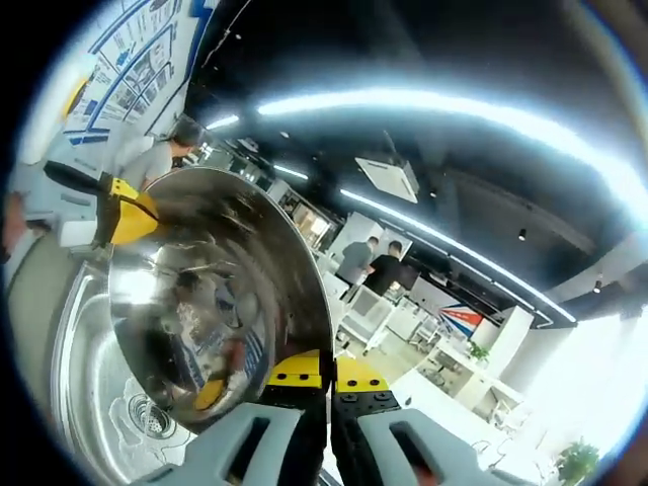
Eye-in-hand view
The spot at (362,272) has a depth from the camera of 3.24m.
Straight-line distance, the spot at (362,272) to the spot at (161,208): 3.19m.
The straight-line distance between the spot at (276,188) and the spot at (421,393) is 6.13m.
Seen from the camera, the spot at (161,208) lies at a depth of 0.12m.
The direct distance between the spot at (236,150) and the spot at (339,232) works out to 3.98m.
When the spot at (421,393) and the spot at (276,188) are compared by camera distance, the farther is the spot at (276,188).
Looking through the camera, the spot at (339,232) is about 5.79m away.
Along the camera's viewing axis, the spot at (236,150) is 5.42m out.
